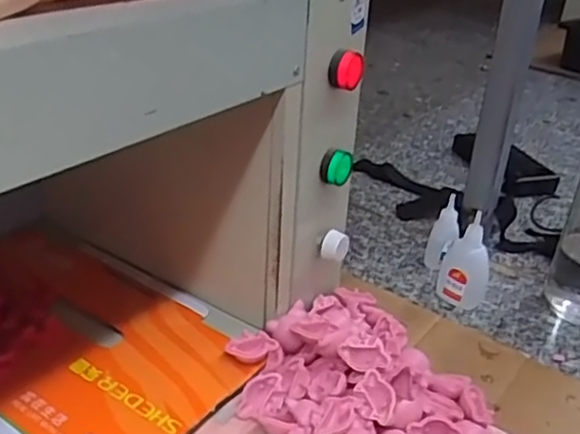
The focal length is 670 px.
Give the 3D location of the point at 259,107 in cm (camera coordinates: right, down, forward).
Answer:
(-1.9, -6.9, 42.5)

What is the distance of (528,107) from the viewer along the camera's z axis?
103.7 centimetres

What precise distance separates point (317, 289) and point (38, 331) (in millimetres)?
231

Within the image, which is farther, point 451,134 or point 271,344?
point 451,134

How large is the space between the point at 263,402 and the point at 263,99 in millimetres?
212

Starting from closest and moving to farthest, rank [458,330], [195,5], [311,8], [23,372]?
1. [195,5]
2. [311,8]
3. [23,372]
4. [458,330]

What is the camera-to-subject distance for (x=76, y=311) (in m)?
0.548

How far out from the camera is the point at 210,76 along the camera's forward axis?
15.99 inches

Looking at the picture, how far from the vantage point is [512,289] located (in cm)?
64.6

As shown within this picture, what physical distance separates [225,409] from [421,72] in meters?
0.812

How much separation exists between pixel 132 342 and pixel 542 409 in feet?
1.024

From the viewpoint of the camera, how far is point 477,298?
61.0 centimetres

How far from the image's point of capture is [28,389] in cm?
47.0

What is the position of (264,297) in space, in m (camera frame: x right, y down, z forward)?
(-0.020, 0.062, 0.519)

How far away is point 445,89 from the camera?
110.4cm

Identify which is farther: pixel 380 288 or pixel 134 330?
pixel 380 288

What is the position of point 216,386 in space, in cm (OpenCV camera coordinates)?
(-5.2, 12.0, 47.7)

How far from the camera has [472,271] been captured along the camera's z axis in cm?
59.9

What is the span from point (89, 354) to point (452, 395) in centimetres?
27.0

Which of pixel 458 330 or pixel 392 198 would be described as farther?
pixel 392 198

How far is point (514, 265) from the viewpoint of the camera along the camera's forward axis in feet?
2.257

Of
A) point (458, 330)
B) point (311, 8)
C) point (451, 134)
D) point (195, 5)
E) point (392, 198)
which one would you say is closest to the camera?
point (195, 5)

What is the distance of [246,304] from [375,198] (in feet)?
0.977
